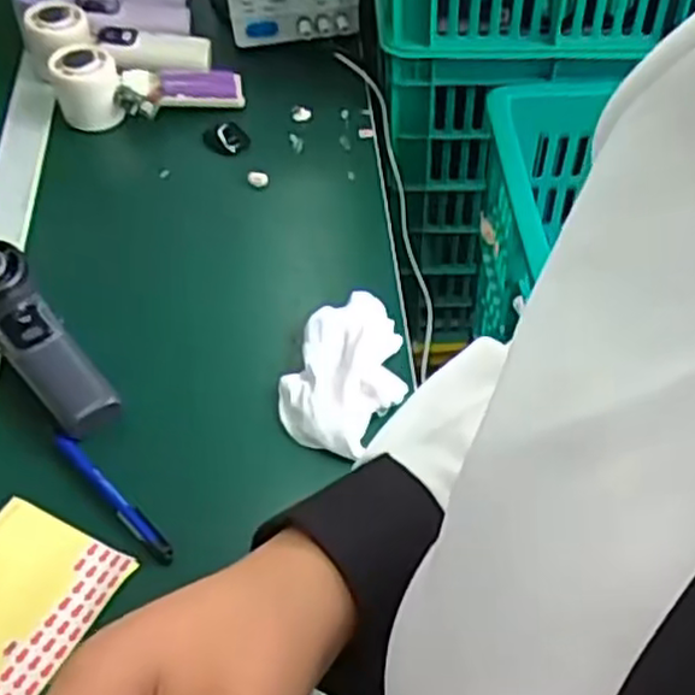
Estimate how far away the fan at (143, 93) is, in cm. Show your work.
Opposite edges: (57, 105), (238, 74)
Actual size ≈ 16.8 cm
Apparent size = sqrt((238 - 57)^2 + (105 - 74)^2) = 184 px
Focal length ≈ 820 px
Distance from the camera = focal length * actual size / apparent size = 820 * 16.8 / 184 = 74.9 cm
